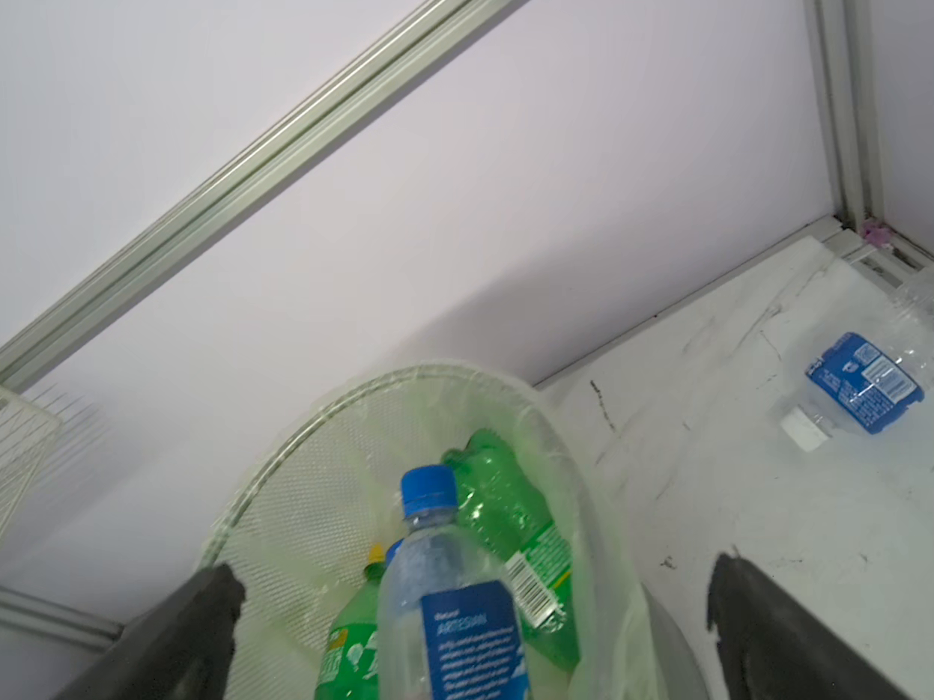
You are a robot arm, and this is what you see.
Query: Distance from the jaw tips to the white-capped bottle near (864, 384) along the approach axis?
Result: 26.9 cm
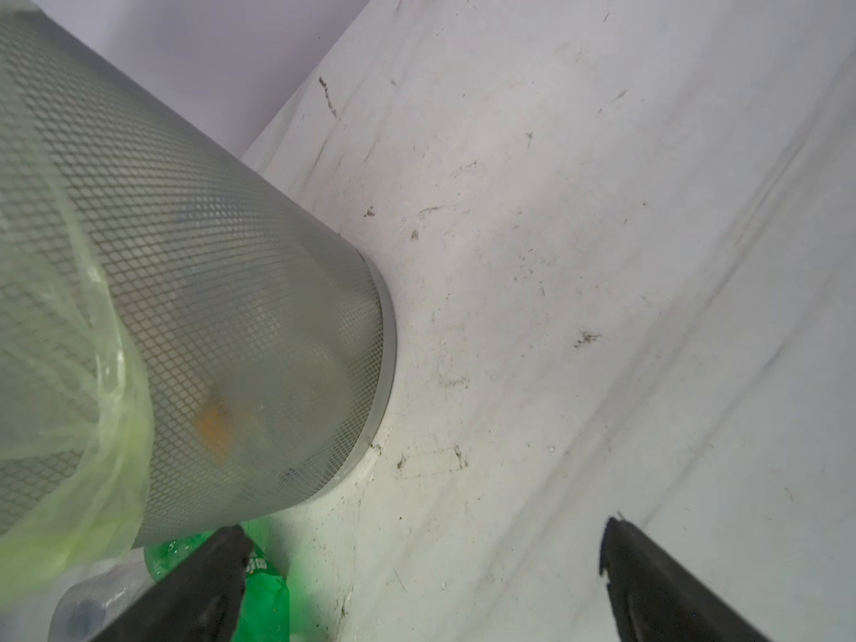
Query: Distance from the jaw tips to the green bottle near (267, 609) along the approach axis?
Result: 8.1 cm
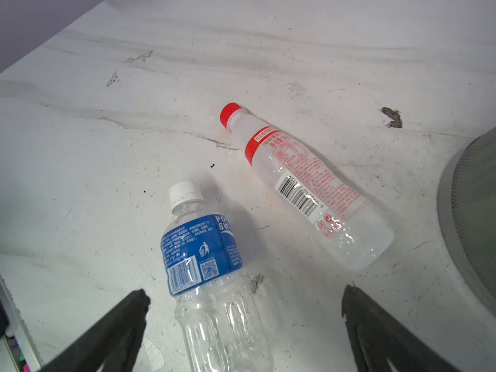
Query: Distance from the jaw tips to the white cap near (185, 194) along the approach axis?
Result: 10.4 cm
